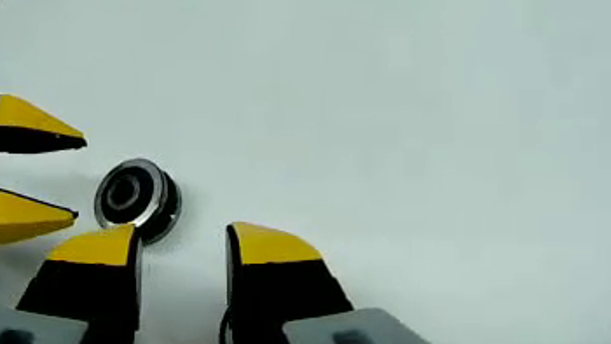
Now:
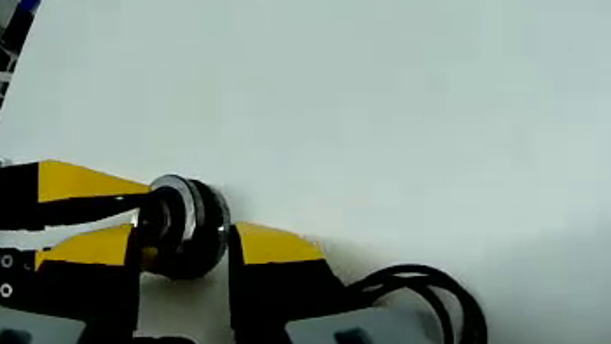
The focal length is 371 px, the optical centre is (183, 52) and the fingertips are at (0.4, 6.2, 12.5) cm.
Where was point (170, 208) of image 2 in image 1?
[140, 186]
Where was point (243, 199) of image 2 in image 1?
[194, 197]
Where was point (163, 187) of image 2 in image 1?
[137, 167]
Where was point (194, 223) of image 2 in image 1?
[156, 205]
